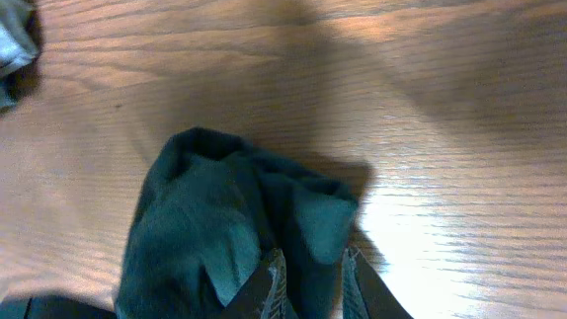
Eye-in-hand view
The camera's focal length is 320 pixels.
Q: In the wrist camera image, what side-to-side and up-down translation aligns the tool tip with the grey garment at pixel (18, 48)?
A: 280mm to the left and 38mm up.
Q: The grey garment at pixel (18, 48): how far in front of the fingers, along the direction the hand points?
A: 241mm.
